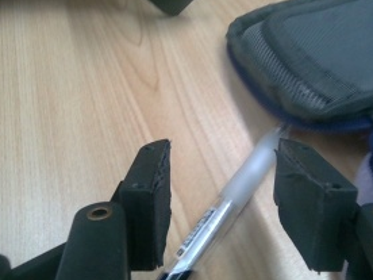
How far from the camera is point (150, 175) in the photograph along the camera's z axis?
0.078 meters

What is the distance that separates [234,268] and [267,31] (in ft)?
0.390

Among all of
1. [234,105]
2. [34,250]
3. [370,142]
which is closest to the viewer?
[370,142]

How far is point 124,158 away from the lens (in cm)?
14.9

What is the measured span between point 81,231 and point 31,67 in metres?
0.164

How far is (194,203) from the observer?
0.133m

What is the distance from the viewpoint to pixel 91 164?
0.150 meters

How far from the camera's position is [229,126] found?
0.495 feet

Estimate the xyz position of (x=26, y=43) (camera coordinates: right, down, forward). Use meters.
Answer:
(-0.109, -0.065, 0.204)

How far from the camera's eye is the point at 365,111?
0.112 meters

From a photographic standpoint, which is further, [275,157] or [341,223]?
[275,157]

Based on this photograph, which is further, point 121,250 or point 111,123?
point 111,123

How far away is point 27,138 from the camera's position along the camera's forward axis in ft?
0.534

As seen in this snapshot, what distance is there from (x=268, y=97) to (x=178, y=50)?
7.5 centimetres

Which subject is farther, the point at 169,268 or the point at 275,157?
the point at 275,157

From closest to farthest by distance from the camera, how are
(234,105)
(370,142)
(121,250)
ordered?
(121,250), (370,142), (234,105)

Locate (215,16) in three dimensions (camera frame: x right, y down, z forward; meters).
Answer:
(0.019, -0.081, 0.195)

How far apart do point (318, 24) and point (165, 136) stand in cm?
10.0

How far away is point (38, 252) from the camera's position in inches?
5.13

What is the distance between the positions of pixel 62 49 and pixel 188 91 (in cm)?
9.4

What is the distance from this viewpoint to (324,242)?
7.1 cm

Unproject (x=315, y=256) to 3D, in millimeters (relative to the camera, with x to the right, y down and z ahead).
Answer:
(33, 30, 73)

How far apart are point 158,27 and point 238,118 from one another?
0.089 meters
